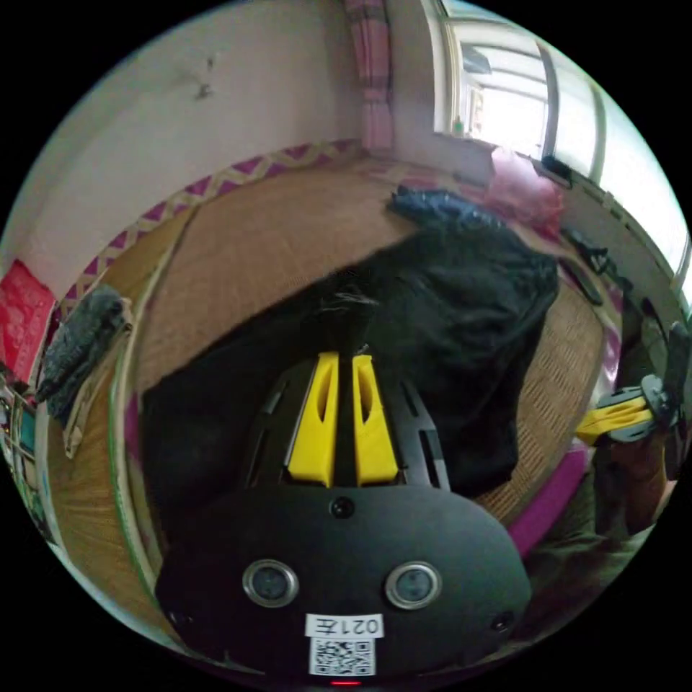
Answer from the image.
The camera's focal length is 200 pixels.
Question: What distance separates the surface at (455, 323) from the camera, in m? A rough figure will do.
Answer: About 0.30 m from the camera.

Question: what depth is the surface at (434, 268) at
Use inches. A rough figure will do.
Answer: Looks like 15 in.

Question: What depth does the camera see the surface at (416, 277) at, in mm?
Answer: I'd estimate 363 mm.

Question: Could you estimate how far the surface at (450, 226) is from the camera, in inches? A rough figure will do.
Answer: The surface at (450, 226) sits about 17 in away.

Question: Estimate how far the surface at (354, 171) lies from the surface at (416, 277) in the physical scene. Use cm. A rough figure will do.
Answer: Best guess: 132 cm.

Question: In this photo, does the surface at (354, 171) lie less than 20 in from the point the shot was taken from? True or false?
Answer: false

